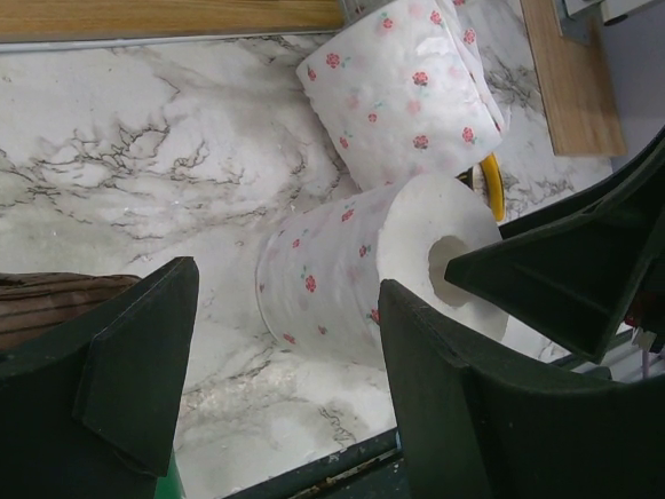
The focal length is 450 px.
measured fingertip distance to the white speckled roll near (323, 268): 4 inches
